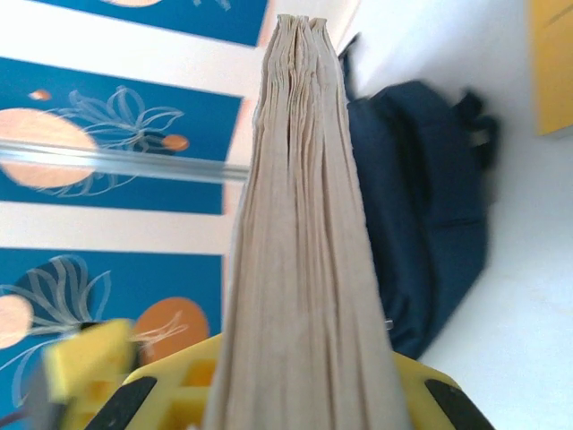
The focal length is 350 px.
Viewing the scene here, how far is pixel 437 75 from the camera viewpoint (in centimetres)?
34.8

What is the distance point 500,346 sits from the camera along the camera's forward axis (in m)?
0.26

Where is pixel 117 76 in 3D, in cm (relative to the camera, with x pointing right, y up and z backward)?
(-32.0, 26.5, -66.9)

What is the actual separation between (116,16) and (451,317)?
0.64 metres

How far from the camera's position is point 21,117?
0.74m

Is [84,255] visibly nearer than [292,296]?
No

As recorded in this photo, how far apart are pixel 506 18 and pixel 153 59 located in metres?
0.57

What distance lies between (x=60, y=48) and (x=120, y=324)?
63.9 centimetres

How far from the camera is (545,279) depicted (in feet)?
0.76

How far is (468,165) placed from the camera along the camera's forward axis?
10.40 inches

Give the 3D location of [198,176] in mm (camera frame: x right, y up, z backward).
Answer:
(-229, 104, -934)

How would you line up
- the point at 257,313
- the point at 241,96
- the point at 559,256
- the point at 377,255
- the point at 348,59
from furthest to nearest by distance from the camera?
the point at 241,96 > the point at 348,59 > the point at 377,255 > the point at 559,256 > the point at 257,313

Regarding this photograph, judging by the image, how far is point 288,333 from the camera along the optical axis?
6.1 cm

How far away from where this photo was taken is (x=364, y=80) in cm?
49.7

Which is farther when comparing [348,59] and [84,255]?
[84,255]

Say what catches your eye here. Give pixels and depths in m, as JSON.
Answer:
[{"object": "bag", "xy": [421, 215], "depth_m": 0.268}]

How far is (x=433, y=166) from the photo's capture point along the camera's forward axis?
0.26 meters

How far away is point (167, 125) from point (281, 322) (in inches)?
32.12
